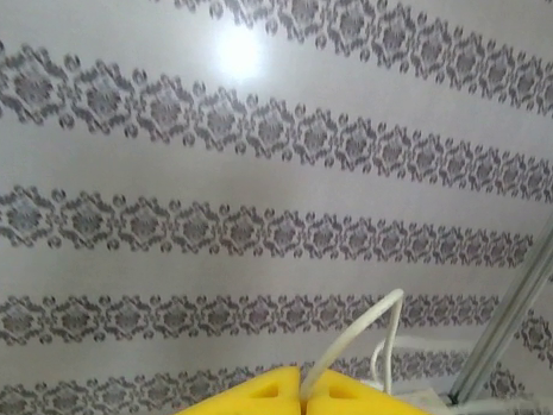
excess range of the spot at (x=113, y=376) relative to the spot at (x=364, y=23): 101 mm.
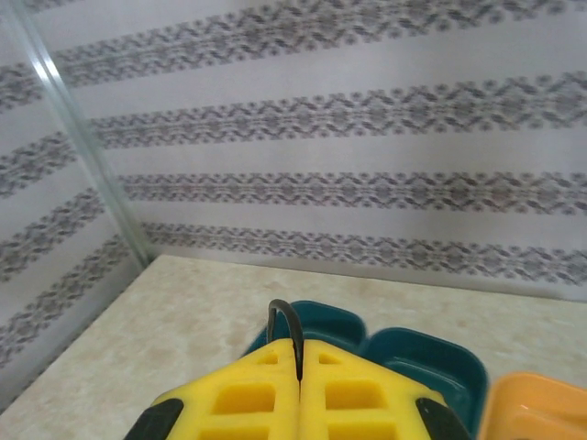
excess range of the spot at (x=198, y=203) relative to the spot at (x=573, y=171): 306 mm.
